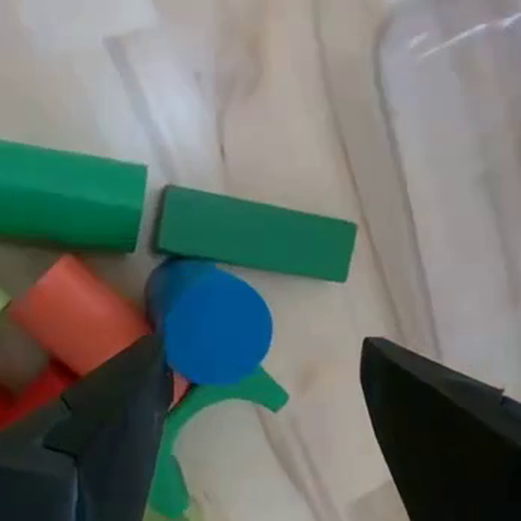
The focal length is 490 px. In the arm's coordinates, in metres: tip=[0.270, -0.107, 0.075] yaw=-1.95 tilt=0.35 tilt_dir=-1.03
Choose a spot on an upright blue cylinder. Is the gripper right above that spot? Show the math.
Upright blue cylinder: at (211, 321)
Going straight down, the gripper lands at: (245, 334)
Offset right in the picture ~ -0.009 m
Offset up in the picture ~ 0.004 m
Picture right, in the arm's axes = (cos(yaw), sin(yaw)) = (cos(-1.95), sin(-1.95)) = (-0.370, -0.929)
Picture up, in the arm's axes = (-sin(yaw), cos(yaw)) = (0.929, -0.370)
Move = offset right * picture right + offset up * picture up = -0.009 * (-0.370, -0.929) + 0.004 * (0.929, -0.370) = (0.007, 0.007) m
Target = tip + move = (0.270, -0.107) + (0.007, 0.007) = (0.277, -0.100) m
Distance to move = sqrt(0.007**2 + 0.007**2) = 0.010 m
Lined up (within 0.02 m)? 0.010 < 0.02, so yes
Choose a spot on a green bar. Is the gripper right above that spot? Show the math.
Green bar: at (255, 232)
Going straight down, the gripper lands at: (245, 334)
Offset right in the picture ~ 0.016 m
Offset up in the picture ~ 0.027 m
Picture right, in the arm's axes = (cos(yaw), sin(yaw)) = (cos(-1.95), sin(-1.95)) = (-0.370, -0.929)
Picture up, in the arm's axes = (-sin(yaw), cos(yaw)) = (0.929, -0.370)
Move = offset right * picture right + offset up * picture up = 0.016 * (-0.370, -0.929) + 0.027 * (0.929, -0.370) = (0.019, -0.025) m
Target = tip + move = (0.270, -0.107) + (0.019, -0.025) = (0.289, -0.132) m
Distance to move = sqrt(0.019**2 + (-0.025)**2) = 0.031 m
Lined up (within 0.02 m)? 0.031 >= 0.02, so no
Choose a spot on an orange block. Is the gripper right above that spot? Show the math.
Orange block: at (80, 312)
Going straight down, the gripper lands at: (245, 334)
Offset right in the picture ~ -0.045 m
Offset up in the picture ~ 0.002 m
Picture right, in the arm's axes = (cos(yaw), sin(yaw)) = (cos(-1.95), sin(-1.95)) = (-0.370, -0.929)
Picture up, in the arm's axes = (-sin(yaw), cos(yaw)) = (0.929, -0.370)
Move = offset right * picture right + offset up * picture up = -0.045 * (-0.370, -0.929) + 0.002 * (0.929, -0.370) = (0.019, 0.041) m
Target = tip + move = (0.270, -0.107) + (0.019, 0.041) = (0.289, -0.066) m
Distance to move = sqrt(0.019**2 + 0.041**2) = 0.045 m
Lined up (within 0.02 m)? 0.045 >= 0.02, so no
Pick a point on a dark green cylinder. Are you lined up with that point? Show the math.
Dark green cylinder: at (38, 190)
Going straight down, the gripper lands at: (245, 334)
Offset right in the picture ~ -0.056 m
Offset up in the picture ~ 0.039 m
Picture right, in the arm's axes = (cos(yaw), sin(yaw)) = (cos(-1.95), sin(-1.95)) = (-0.370, -0.929)
Picture up, in the arm's axes = (-sin(yaw), cos(yaw)) = (0.929, -0.370)
Move = offset right * picture right + offset up * picture up = -0.056 * (-0.370, -0.929) + 0.039 * (0.929, -0.370) = (0.057, 0.038) m
Target = tip + move = (0.270, -0.107) + (0.057, 0.038) = (0.327, -0.069) m
Distance to move = sqrt(0.057**2 + 0.038**2) = 0.069 m
Lined up (within 0.02 m)? 0.069 >= 0.02, so no
